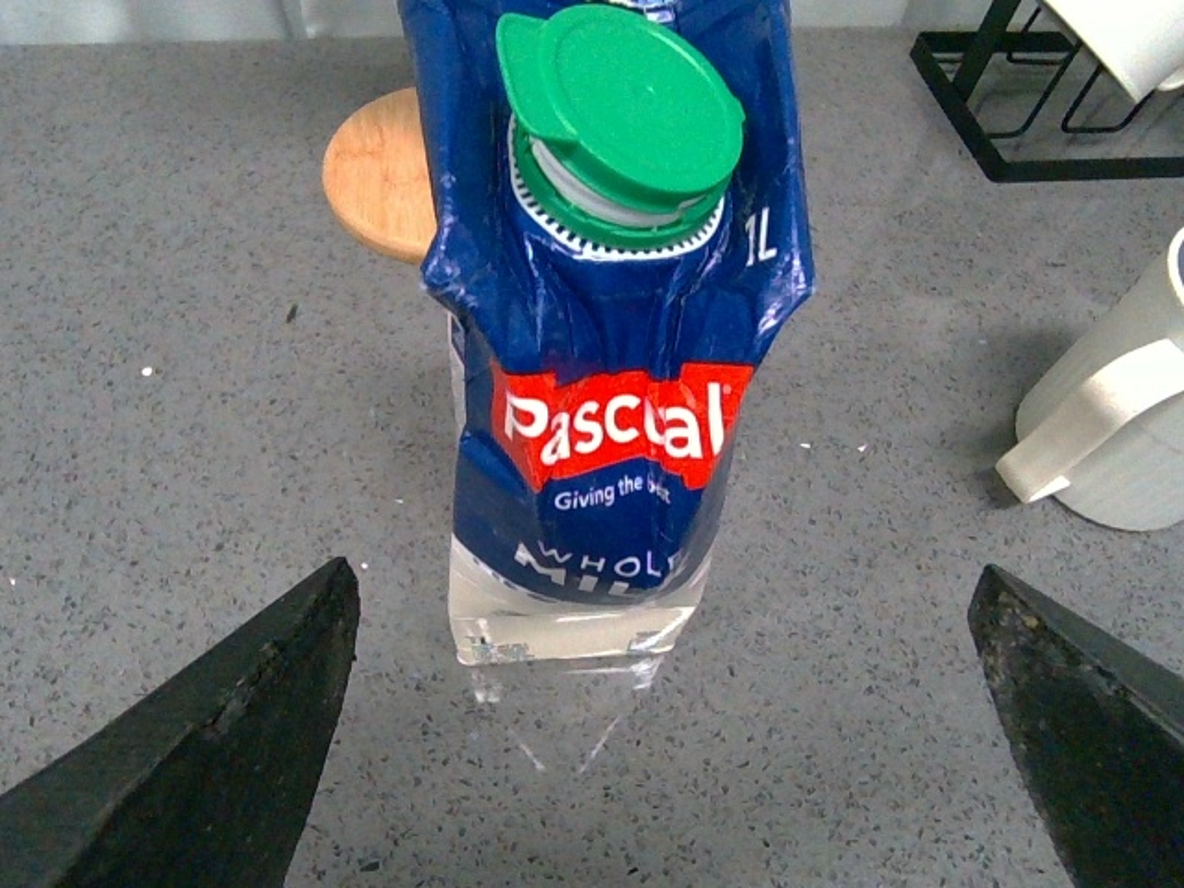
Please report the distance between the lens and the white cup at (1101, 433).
9.3 in.
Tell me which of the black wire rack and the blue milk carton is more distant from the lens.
The black wire rack.
